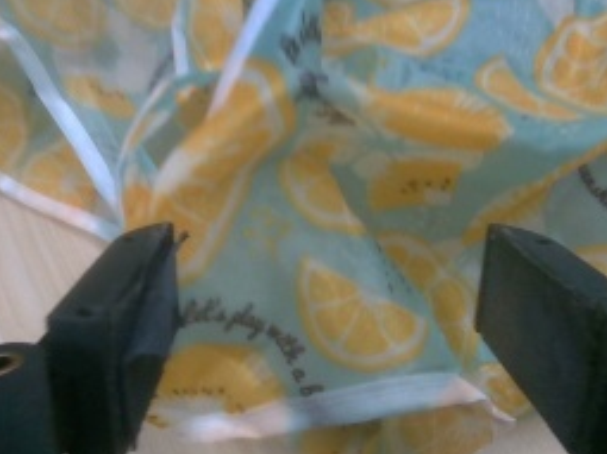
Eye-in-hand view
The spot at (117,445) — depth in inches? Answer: 2.7 inches
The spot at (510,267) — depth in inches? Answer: 3.7 inches
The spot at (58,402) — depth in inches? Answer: 2.6 inches
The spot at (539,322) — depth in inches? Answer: 3.4 inches
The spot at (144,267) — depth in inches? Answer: 3.2 inches
